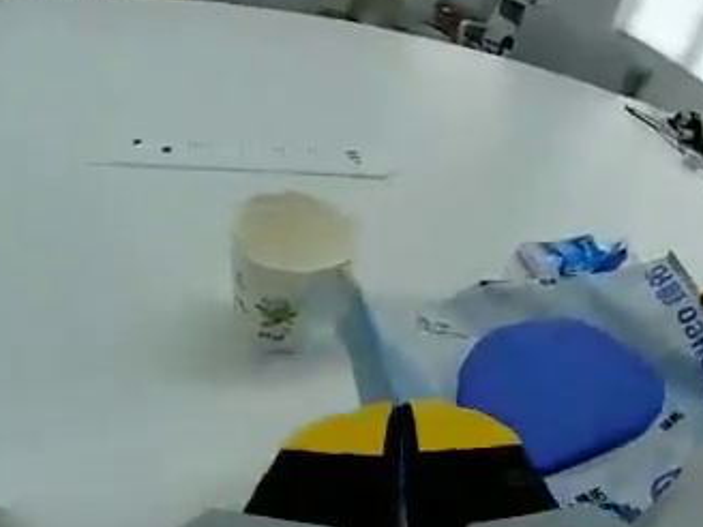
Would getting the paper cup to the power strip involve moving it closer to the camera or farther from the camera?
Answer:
Farther.
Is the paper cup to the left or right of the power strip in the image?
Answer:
Right.
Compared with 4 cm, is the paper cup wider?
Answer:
Yes.
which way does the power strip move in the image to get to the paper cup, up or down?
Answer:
Down.
